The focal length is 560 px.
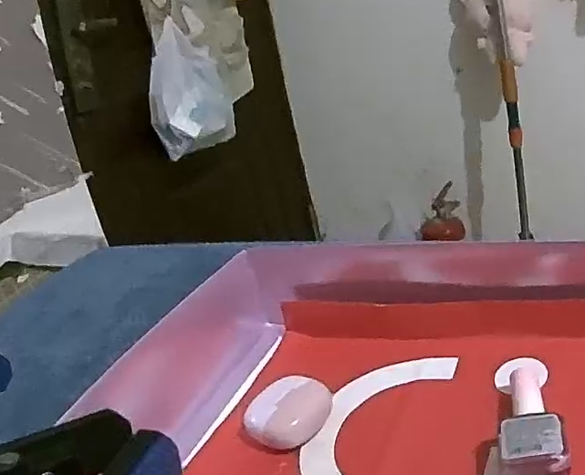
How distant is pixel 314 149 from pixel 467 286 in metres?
1.431

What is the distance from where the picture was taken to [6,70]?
841 millimetres

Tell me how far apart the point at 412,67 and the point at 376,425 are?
131.9cm

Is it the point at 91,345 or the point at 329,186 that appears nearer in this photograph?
the point at 91,345

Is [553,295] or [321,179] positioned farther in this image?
[321,179]

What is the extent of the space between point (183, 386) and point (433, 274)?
18.2 centimetres

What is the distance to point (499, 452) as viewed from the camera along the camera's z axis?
23.9cm

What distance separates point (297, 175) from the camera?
5.740ft

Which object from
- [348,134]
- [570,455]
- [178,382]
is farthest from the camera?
[348,134]

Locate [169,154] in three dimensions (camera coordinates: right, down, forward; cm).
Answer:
(-27.1, -18.0, 119.2)

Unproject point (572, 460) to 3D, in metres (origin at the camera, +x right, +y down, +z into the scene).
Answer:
(0.136, 0.112, 0.237)

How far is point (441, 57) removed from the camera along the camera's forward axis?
55.65 inches

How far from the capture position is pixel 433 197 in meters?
1.612

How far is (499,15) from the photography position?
1.186 m

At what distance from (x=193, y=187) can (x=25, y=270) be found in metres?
0.531

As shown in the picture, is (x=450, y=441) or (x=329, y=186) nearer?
(x=450, y=441)

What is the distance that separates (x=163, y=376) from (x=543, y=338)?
244 millimetres

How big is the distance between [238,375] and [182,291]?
0.182 meters

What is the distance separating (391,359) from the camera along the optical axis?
1.184ft

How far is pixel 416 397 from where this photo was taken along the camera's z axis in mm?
322

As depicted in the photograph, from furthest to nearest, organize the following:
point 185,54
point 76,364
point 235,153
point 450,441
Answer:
point 235,153
point 185,54
point 76,364
point 450,441

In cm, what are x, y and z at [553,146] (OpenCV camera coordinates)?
(68.2, -25.3, 135.8)

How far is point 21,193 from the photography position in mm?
884
